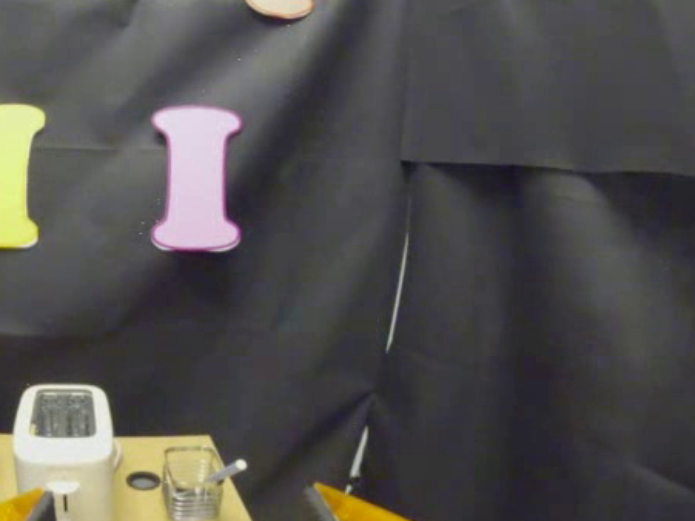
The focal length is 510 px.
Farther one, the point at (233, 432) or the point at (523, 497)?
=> The point at (233, 432) is the more distant one.
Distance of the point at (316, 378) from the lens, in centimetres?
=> Roughly 107.0 cm.
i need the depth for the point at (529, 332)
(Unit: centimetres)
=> The point at (529, 332) sits about 81.1 cm away.
